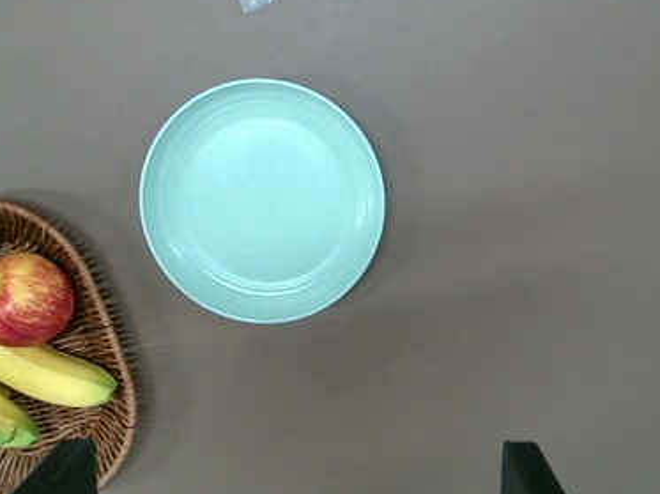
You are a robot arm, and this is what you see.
Estimate the camera's range to the pale mint-green round plate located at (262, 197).

I'd estimate 56.9 centimeters.

Relative to where the hand is now, is the pale mint-green round plate left or right?

Left for the pale mint-green round plate.

Along the hand's up/down axis, how far is the pale mint-green round plate from the gripper's pointing line?

Estimate: 2.5 centimeters up.

